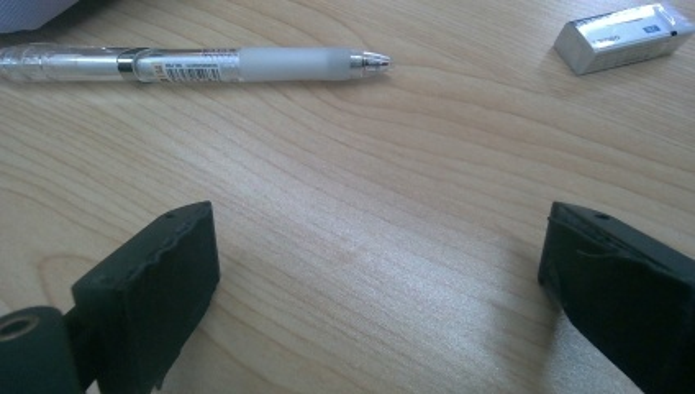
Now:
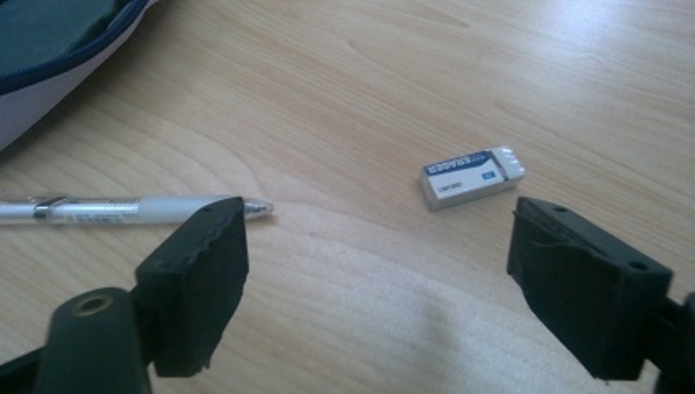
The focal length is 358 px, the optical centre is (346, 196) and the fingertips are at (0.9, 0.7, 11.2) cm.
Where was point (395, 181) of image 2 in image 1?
[527, 47]
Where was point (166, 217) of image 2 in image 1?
[271, 73]
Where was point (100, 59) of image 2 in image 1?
out of view
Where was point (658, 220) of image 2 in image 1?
out of view
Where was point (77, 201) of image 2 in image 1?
[162, 53]
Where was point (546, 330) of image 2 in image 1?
out of view
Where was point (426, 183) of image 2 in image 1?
[574, 38]
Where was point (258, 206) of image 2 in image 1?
[378, 59]
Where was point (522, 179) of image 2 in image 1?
[688, 38]
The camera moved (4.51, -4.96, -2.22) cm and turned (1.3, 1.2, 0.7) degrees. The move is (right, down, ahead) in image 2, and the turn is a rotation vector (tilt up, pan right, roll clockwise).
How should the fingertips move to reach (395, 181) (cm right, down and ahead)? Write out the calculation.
Match in image 1: (527, 47)
Lens distortion: small
With the camera's turn undone = (527, 47) rotated by (-1.3, -1.2, -0.7) degrees = (514, 56)
Disparity in y = 56 - 181 = -125 px
Pixels from centre = 56 - 196 = -140 px
Depth = (focal length * move down - pixels from centre * move ahead) / disparity = (358 * (-4.96) - (-140) * (-2.22)) / (-125) = (-1775.68 - 310.8) / (-125) = -2086.48 / (-125) = 16.7 cm
Right of the camera = (x - centre x) * depth / focal length = (395 - 346) * 16.7 / 358 = 2.3 cm
Down from the camera = (y - centre y) * depth / focal length = (181 - 196) * 16.7 / 358 = -0.7 cm
Offset = (right, down, depth) - fingertips = (2.3, -0.7, 16.7) - (0.9, 0.7, 11.2) = (1.4, -1.4, 5.5) cm
Between the fingers? no
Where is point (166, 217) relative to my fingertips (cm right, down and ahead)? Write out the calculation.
Match in image 1: (271, 73)
Lens distortion: small
With the camera's turn undone = (271, 73) rotated by (-1.3, -1.2, -0.7) degrees = (262, 82)
Disparity in y = 82 - 217 = -135 px
Pixels from centre = 82 - 196 = -114 px
Depth = (focal length * move down - pixels from centre * move ahead) / disparity = (358 * (-4.96) - (-114) * (-2.22)) / (-135) = (-1775.68 - 253.08) / (-135) = -2028.76 / (-135) = 15.0 cm
Right of the camera = (x - centre x) * depth / focal length = (166 - 346) * 15.0 / 358 = -7.5 cm
Down from the camera = (y - centre y) * depth / focal length = (217 - 196) * 15.0 / 358 = 0.9 cm
Offset = (right, down, depth) - fingertips = (-7.5, 0.9, 15.0) - (0.9, 0.7, 11.2) = (-8.4, 0.2, 3.8) cm
Between the fingers? no
